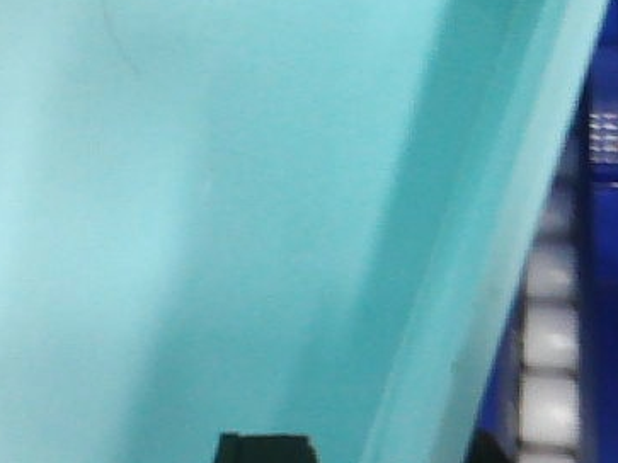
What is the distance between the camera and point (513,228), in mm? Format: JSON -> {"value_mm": 109}
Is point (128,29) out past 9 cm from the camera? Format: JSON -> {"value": true}
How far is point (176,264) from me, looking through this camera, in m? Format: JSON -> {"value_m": 0.201}
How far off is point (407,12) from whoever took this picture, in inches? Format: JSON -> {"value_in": 8.0}
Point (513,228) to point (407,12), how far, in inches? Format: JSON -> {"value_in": 4.3}
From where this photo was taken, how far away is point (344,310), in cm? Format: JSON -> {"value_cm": 20.0}
